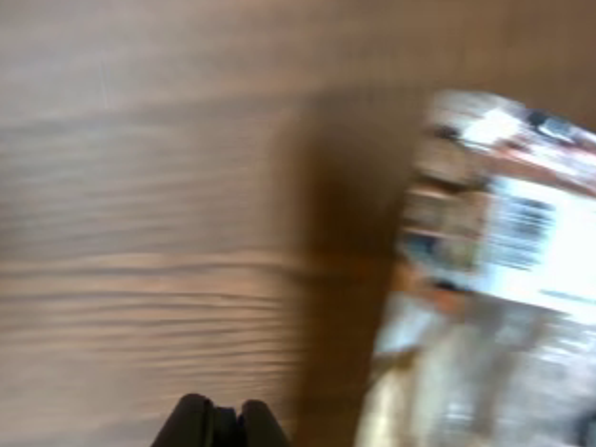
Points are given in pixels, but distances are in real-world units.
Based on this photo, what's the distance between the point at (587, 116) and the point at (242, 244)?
My estimate is 22.3 centimeters.
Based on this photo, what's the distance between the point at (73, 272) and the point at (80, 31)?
My estimate is 9.1 centimeters.
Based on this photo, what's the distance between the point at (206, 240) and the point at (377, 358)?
My estimate is 11.4 centimeters.
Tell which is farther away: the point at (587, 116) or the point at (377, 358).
The more distant is the point at (587, 116).
